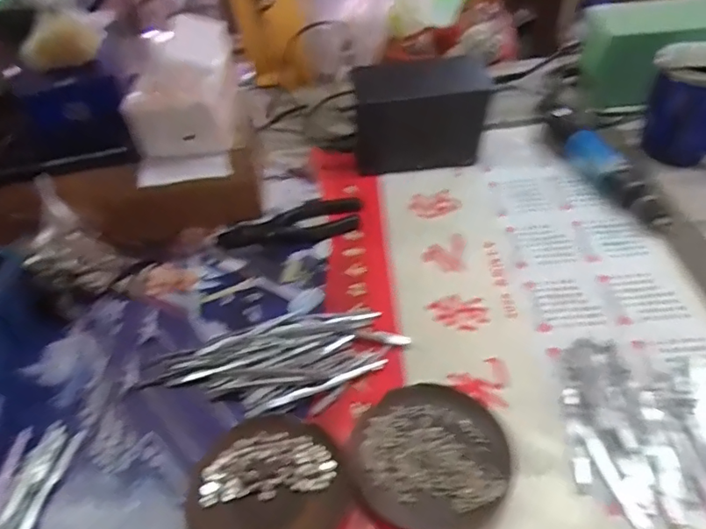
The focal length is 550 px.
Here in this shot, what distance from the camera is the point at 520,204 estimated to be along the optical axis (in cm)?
61.6

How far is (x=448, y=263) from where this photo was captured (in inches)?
22.24

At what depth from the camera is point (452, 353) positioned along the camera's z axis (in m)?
0.482

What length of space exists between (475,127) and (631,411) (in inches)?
14.55

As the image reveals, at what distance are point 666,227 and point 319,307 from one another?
36.0cm

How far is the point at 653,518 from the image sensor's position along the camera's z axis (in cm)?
36.5

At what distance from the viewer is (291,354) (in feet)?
1.583

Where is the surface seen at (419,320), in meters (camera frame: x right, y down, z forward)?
(0.063, 0.052, 0.516)

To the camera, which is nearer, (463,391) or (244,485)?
(244,485)

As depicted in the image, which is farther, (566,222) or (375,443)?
(566,222)

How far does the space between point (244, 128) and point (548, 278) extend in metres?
0.367

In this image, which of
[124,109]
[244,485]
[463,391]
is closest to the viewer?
[244,485]

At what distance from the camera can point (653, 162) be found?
0.667 metres

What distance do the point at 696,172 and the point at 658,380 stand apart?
1.086 ft

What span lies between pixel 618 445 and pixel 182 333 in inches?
15.06

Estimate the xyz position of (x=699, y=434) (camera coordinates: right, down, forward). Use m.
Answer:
(0.250, 0.123, 0.397)

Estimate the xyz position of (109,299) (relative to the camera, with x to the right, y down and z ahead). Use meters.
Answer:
(-0.253, 0.036, 0.570)

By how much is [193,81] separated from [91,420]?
0.326m

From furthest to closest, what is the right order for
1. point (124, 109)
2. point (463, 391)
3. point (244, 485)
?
point (124, 109) → point (463, 391) → point (244, 485)

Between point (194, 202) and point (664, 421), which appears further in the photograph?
point (194, 202)

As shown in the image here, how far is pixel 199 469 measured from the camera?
40.7cm

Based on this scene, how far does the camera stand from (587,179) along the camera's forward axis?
0.627m

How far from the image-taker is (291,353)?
0.484 metres
